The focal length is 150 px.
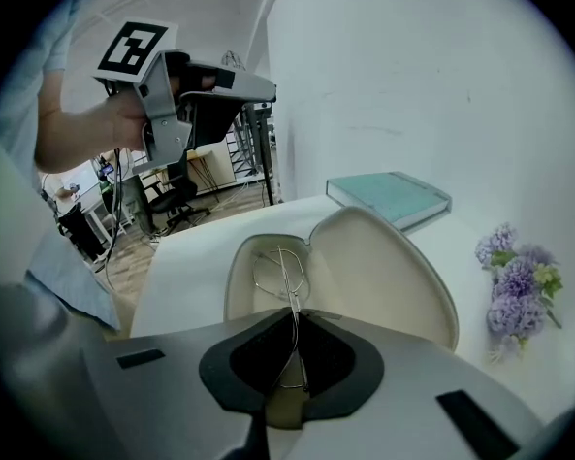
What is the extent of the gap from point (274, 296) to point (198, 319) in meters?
0.09

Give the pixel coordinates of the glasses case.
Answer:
[373, 269]

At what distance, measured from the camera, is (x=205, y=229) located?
0.24 meters

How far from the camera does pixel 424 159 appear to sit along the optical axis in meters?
0.26

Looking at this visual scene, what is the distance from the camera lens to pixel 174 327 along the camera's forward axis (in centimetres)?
11.7

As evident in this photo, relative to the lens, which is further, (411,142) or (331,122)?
(331,122)

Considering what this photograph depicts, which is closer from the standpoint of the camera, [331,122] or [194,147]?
[194,147]

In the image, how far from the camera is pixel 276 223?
0.779 feet

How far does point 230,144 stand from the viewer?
2.09 meters

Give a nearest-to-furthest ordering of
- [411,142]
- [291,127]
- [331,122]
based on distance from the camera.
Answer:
[411,142] < [331,122] < [291,127]

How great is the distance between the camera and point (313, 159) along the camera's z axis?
31.96 inches

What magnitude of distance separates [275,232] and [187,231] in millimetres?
170

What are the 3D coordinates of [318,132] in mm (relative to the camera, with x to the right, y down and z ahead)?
(156, -509, 675)

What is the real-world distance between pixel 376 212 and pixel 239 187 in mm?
2545

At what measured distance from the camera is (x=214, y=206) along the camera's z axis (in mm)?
1997

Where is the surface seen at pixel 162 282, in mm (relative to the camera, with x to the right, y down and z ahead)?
(-174, 71, 162)

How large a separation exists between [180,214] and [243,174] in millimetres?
1357

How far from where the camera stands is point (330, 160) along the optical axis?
2.158ft
